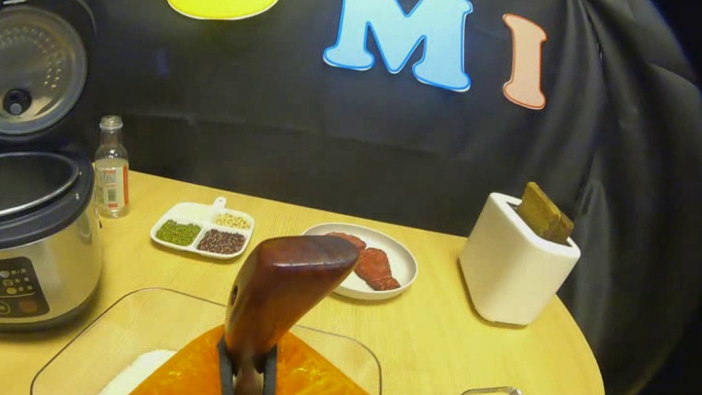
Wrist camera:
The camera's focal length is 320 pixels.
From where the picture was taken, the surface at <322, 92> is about seventy centimetres away.
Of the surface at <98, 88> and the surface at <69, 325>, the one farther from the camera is the surface at <98, 88>.
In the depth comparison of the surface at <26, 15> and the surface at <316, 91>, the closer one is the surface at <26, 15>.
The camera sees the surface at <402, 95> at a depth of seventy-four centimetres.
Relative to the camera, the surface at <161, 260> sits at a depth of thirty-eight centimetres.
